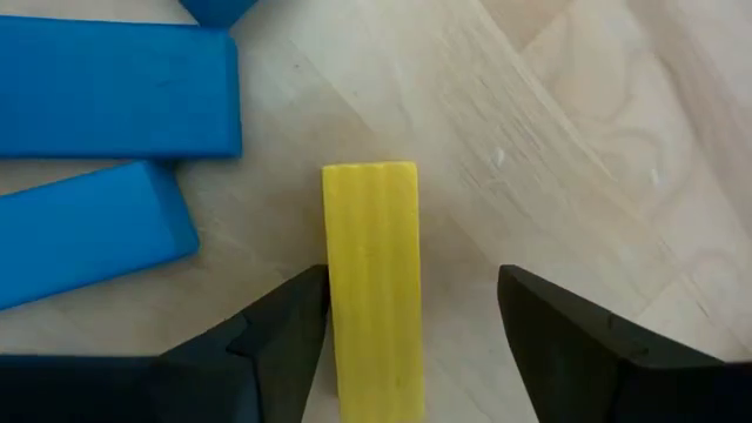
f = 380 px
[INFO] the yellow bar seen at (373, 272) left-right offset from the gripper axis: 12 mm left.
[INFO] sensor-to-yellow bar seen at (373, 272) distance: 97 mm.
